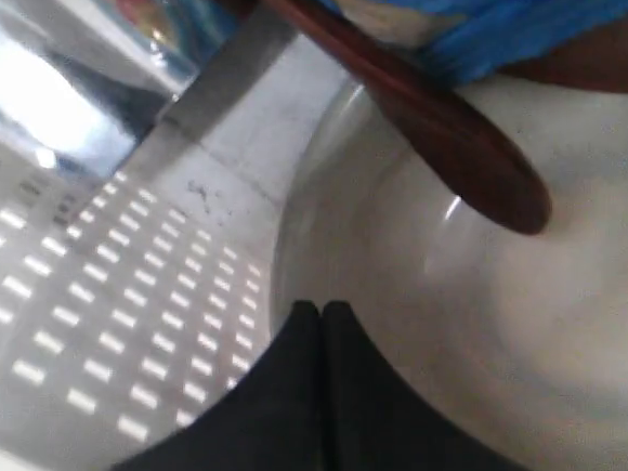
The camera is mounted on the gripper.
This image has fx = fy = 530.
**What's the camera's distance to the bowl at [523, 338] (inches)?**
Its depth is about 7.2 inches.

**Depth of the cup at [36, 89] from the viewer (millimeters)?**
Depth: 138 millimeters.

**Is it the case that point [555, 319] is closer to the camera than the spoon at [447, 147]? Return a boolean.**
false

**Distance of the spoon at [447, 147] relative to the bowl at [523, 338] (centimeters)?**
roughly 7.7 centimeters

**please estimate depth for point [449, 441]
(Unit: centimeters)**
It's roughly 6.7 centimeters from the lens.

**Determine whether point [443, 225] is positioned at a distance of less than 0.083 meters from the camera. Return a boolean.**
false

